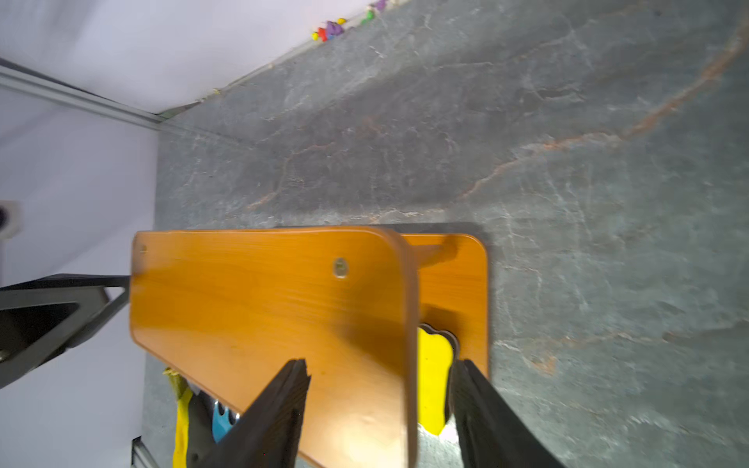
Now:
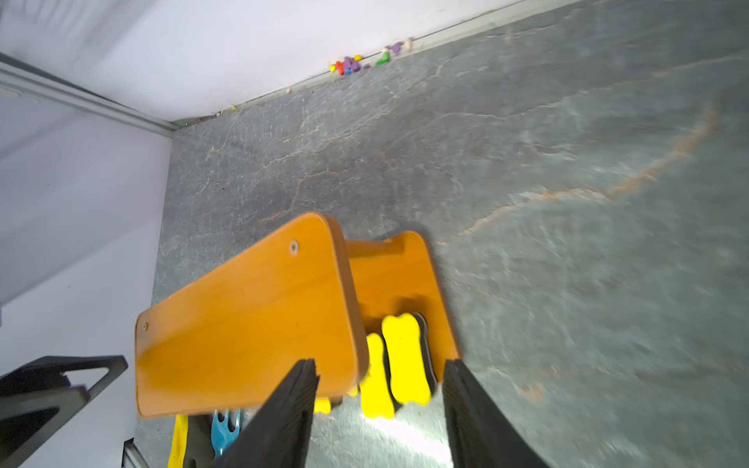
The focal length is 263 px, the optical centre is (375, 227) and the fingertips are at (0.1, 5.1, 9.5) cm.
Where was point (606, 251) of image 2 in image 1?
[624, 200]
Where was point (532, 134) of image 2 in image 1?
[535, 78]
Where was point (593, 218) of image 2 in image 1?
[607, 165]
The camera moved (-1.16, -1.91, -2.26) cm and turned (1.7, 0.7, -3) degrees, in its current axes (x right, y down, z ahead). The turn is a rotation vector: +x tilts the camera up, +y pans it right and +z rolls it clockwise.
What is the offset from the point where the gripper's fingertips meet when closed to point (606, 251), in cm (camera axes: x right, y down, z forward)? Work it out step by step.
Same point in image 1: (624, 200)
Lens distortion: small, but non-square pixels can throw off triangulation
Depth by eye ≈ 19.6 cm
Right of the camera = (x - centre x) * depth / focal length = (606 - 375) * 19.6 / 263 = 17.2 cm
Down from the camera = (y - centre y) * depth / focal length = (251 - 227) * 19.6 / 263 = 1.8 cm
Offset = (right, down, depth) - fingertips = (17.2, 1.8, 19.6) - (0.1, 5.1, 9.5) = (17.1, -3.3, 10.1) cm
Would the fingertips close on that exact spot? no
